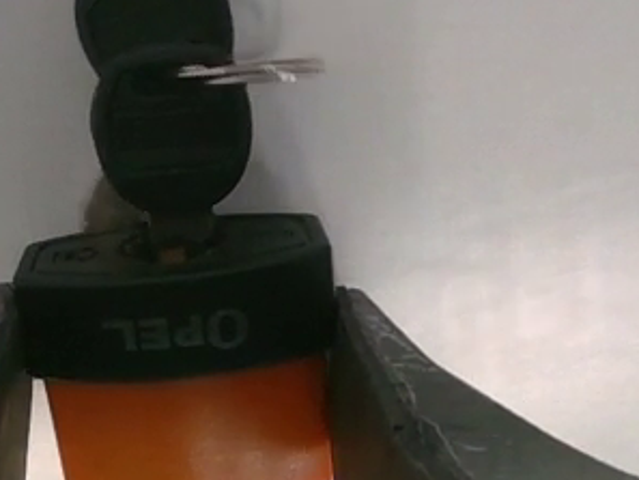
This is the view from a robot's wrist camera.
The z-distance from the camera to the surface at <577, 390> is 166 millimeters.
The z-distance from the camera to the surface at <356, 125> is 147 millimeters.
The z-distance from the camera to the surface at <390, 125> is 148 millimeters.
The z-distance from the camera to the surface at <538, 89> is 149 millimeters.
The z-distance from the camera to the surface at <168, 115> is 123 millimeters.
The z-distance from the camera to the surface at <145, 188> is 126 millimeters.
